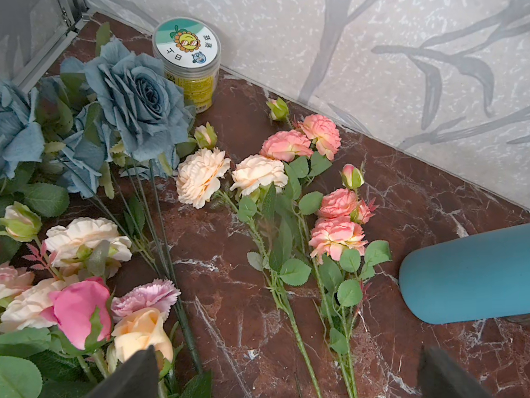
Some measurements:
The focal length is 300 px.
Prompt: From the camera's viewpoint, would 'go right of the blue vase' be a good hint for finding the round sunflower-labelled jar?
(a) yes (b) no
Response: (b) no

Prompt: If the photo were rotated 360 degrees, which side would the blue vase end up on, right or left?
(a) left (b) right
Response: (b) right

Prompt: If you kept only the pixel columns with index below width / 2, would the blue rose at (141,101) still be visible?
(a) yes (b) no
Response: (a) yes

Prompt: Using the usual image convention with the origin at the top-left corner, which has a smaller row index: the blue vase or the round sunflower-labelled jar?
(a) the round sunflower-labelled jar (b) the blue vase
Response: (a) the round sunflower-labelled jar

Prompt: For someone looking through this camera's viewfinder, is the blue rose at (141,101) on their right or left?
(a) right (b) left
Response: (b) left

